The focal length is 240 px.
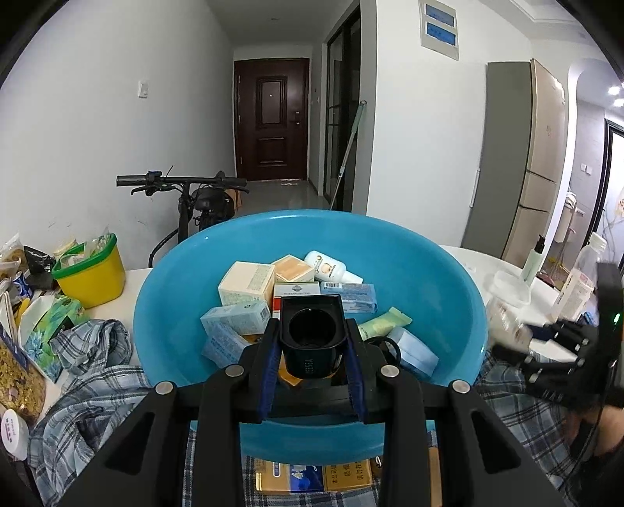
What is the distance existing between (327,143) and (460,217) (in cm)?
193.1

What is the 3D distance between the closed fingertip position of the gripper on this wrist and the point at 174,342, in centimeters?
13.4

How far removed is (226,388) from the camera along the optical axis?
0.215 feet

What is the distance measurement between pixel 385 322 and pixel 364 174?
1424 mm

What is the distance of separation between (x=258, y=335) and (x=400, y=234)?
8.99 inches

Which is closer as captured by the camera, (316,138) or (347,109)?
(347,109)

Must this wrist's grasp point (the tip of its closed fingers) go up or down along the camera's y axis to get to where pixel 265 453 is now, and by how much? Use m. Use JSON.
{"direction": "down", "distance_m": 0.059}

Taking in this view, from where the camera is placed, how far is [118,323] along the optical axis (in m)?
0.227

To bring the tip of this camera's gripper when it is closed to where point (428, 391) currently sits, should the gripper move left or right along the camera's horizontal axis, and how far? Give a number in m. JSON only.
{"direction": "right", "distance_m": 0.041}

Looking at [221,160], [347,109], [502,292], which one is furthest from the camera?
[221,160]

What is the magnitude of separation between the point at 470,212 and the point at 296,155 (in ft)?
9.700

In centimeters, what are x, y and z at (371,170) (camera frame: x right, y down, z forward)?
(37.4, -57.2, 137.6)

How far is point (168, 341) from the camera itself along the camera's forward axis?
0.542ft

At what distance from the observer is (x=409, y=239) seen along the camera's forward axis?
306mm

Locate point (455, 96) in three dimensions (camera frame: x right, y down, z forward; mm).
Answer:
(973, -1124, 1103)

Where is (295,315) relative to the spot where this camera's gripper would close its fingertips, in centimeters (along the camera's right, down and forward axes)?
(-0.8, -0.9, -1.6)

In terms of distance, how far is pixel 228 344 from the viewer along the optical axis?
208 millimetres

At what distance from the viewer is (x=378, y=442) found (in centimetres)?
9.1

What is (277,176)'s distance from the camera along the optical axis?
12.672ft

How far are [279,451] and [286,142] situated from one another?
4.056m

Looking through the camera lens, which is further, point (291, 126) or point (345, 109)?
point (291, 126)

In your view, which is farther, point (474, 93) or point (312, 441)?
point (474, 93)

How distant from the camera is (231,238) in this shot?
1.045 ft

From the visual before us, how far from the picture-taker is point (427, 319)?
250 millimetres

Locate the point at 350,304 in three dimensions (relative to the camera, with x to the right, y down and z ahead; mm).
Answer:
(50, 54, 304)

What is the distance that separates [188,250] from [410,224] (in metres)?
1.621

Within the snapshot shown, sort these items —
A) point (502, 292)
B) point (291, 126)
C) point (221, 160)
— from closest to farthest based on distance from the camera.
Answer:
1. point (502, 292)
2. point (221, 160)
3. point (291, 126)
